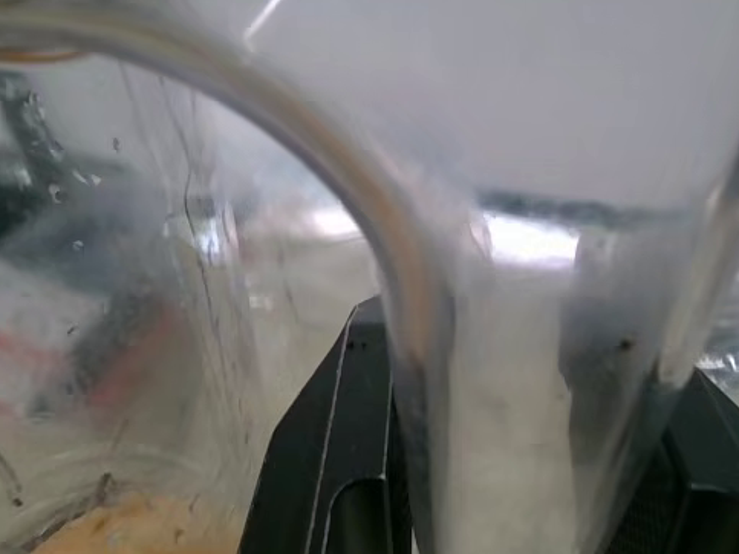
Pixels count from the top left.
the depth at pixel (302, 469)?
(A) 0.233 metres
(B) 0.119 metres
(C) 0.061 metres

C

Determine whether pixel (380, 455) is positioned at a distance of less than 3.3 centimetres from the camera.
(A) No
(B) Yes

A

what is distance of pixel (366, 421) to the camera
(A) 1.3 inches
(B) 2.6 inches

B

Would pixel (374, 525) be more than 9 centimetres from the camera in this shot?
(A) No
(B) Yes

A

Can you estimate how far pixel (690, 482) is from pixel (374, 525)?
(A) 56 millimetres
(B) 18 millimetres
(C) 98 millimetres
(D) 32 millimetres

D

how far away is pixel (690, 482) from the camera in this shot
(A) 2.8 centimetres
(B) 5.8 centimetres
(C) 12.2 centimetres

B

